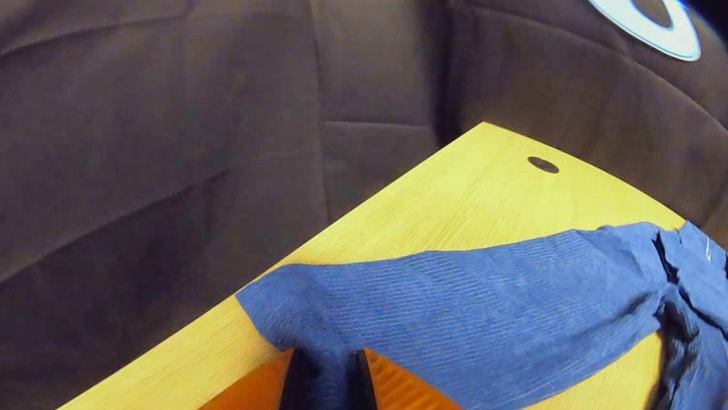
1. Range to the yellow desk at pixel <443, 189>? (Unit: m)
about 0.329 m
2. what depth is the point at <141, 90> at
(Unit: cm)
about 35.5 cm
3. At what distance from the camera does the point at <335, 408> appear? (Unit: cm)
about 10.7 cm
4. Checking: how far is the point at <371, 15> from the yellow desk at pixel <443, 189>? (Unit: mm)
about 490 mm
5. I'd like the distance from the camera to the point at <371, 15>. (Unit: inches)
about 21.4 in
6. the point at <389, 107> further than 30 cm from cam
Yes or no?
yes
